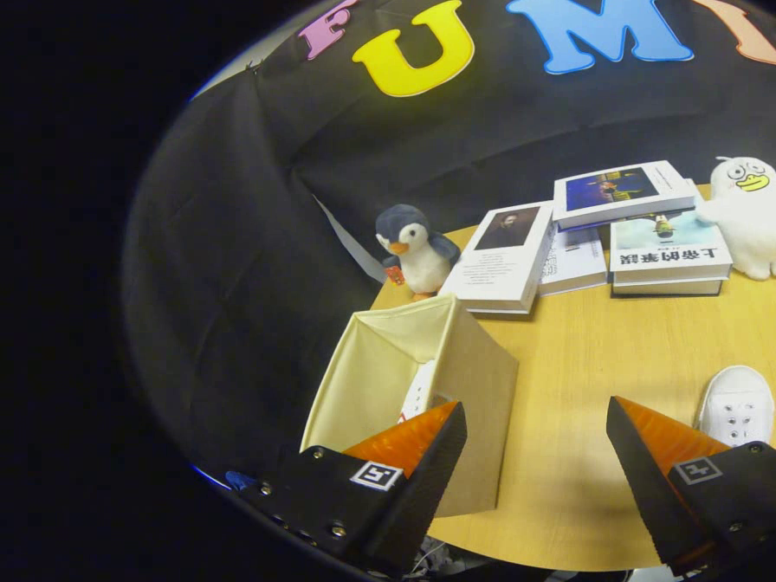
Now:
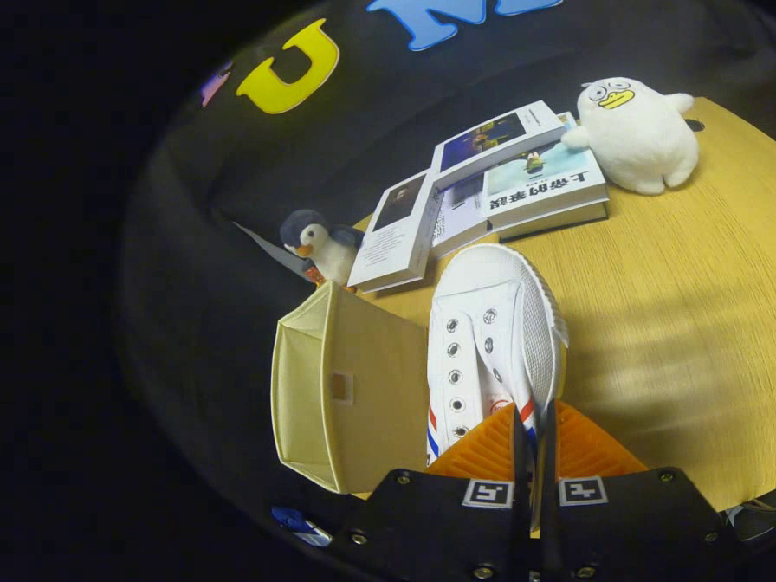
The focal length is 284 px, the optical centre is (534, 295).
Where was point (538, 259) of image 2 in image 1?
[652, 321]
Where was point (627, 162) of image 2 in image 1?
[748, 245]
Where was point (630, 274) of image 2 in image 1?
[732, 351]
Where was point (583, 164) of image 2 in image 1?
[712, 239]
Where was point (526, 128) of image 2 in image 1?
[657, 188]
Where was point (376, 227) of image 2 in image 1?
[479, 246]
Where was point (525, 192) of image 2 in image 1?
[657, 256]
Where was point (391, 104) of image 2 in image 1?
[516, 124]
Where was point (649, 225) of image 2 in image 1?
[752, 307]
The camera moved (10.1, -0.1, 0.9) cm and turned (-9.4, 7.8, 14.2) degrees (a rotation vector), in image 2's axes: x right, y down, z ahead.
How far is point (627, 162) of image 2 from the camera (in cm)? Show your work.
Match in image 1: (748, 245)
Lens distortion: too large to triangulate
Depth ≈ 30.8 cm
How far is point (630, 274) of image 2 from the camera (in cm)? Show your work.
Match in image 1: (732, 351)
Lens distortion: too large to triangulate
Depth ≈ 31.6 cm
